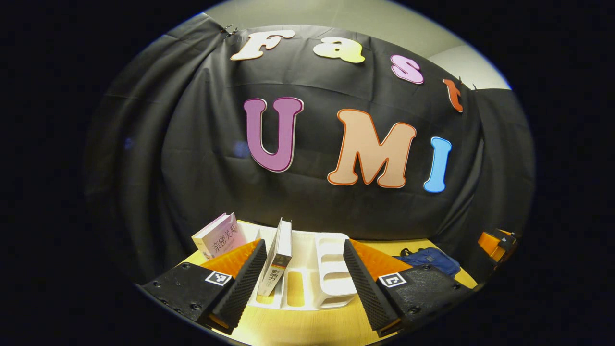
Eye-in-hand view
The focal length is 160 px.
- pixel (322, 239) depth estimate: 401 millimetres
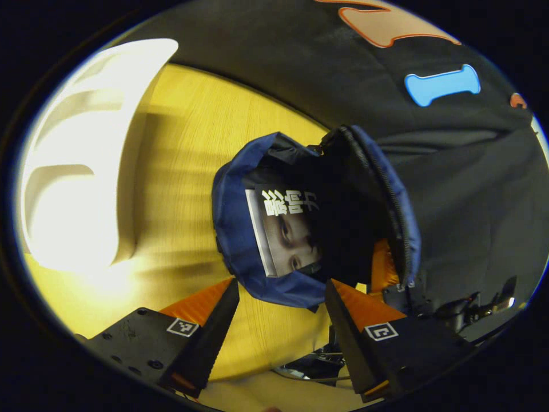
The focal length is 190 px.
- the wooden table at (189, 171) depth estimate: 262 millimetres
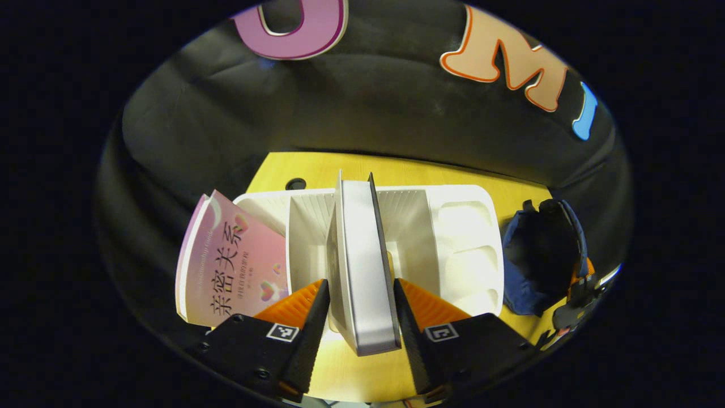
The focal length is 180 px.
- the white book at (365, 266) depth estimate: 115 millimetres
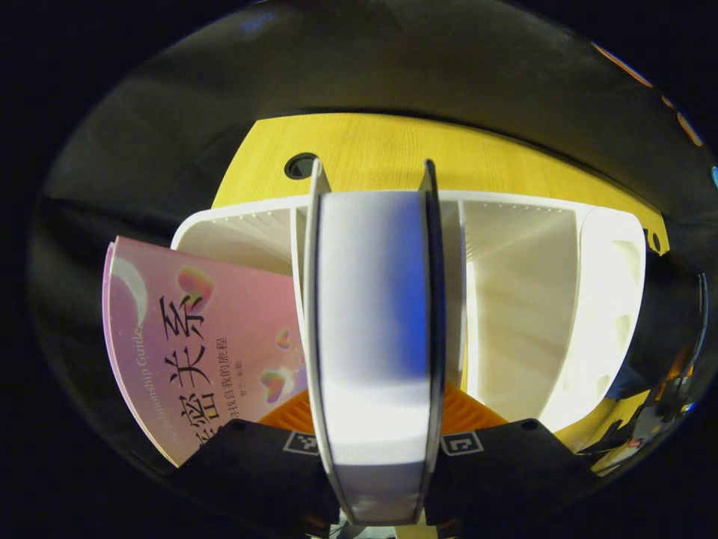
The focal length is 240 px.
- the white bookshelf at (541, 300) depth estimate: 149 millimetres
